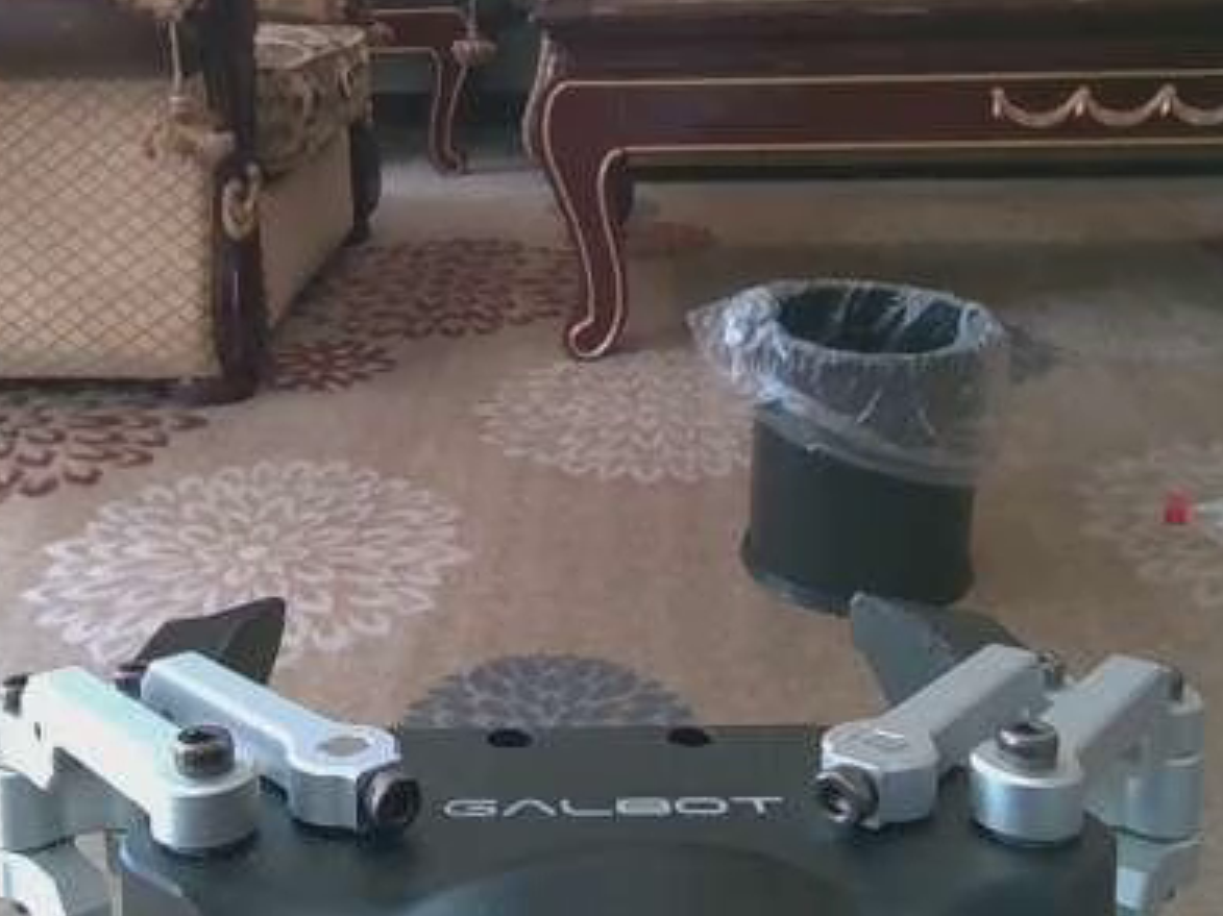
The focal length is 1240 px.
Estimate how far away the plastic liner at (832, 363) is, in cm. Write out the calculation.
Physical span ~ 28.5 cm
Edge pixels: (693, 328), (996, 404)
Apparent span = sqrt((996 - 693)**2 + (404 - 328)**2) = 312 px
Depth = focal length * physical span / apparent span = 1240 * 28.5 / 312 = 113.3 cm
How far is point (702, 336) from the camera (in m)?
1.207
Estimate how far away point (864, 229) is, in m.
2.470
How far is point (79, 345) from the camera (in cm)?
164.7
